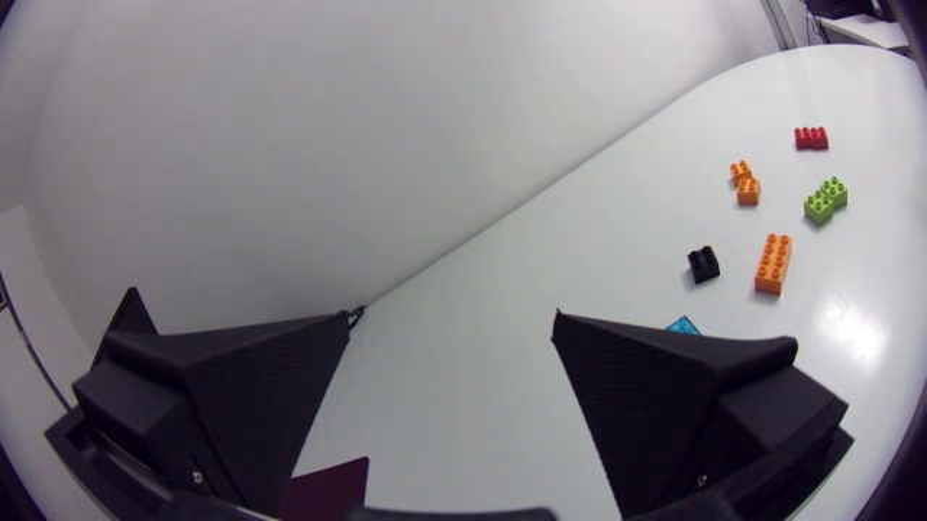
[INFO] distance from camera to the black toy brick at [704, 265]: 26.3 centimeters
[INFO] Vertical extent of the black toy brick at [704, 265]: 2.3 centimeters
